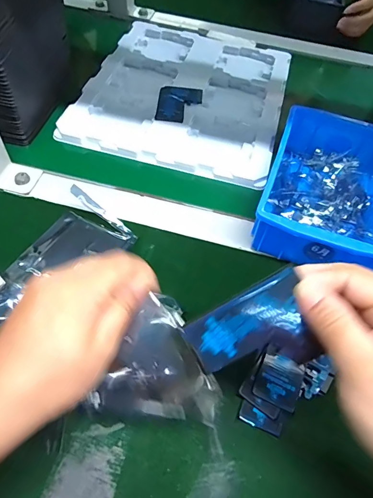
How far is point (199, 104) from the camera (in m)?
0.53
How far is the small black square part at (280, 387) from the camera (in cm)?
29.7
